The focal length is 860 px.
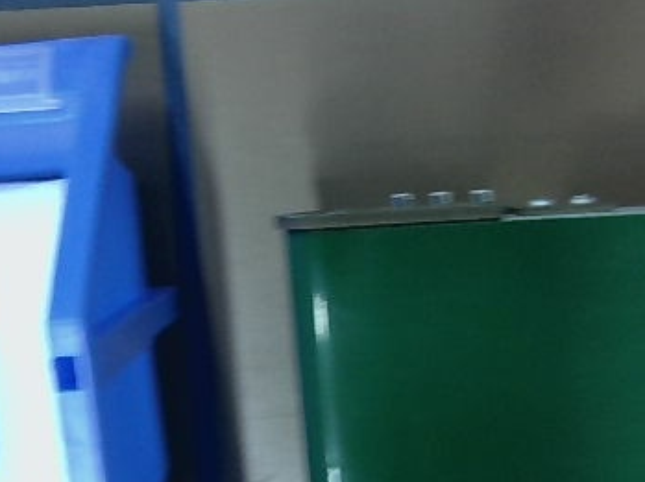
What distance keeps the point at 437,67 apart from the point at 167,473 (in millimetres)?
217

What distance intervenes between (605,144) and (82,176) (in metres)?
0.219

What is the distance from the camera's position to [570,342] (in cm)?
31.2

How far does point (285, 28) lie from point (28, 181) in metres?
0.125

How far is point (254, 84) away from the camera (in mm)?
372

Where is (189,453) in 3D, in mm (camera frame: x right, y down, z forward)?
(-61, 98, 389)

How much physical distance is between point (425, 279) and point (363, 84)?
10.3 centimetres

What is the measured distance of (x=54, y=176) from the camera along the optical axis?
13.73 inches

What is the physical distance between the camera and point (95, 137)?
292 millimetres

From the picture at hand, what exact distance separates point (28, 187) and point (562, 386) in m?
0.224

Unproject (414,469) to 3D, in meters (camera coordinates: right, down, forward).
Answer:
(0.035, 0.086, 0.317)

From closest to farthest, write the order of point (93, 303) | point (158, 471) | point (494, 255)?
point (93, 303) → point (494, 255) → point (158, 471)

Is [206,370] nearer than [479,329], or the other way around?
[479,329]

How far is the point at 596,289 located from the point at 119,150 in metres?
0.207

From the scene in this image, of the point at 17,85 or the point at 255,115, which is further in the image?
the point at 255,115

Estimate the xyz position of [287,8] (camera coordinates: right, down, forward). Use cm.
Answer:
(-1.5, -9.8, 36.9)

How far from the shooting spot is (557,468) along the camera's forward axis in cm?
31.6

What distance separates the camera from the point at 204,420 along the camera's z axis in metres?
0.387

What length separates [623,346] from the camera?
12.29 inches

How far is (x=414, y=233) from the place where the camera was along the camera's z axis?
0.307 meters

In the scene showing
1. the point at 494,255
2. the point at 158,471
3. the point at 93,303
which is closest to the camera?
the point at 93,303

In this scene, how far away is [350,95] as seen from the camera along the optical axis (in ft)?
1.220

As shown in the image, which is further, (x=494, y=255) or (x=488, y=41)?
(x=488, y=41)
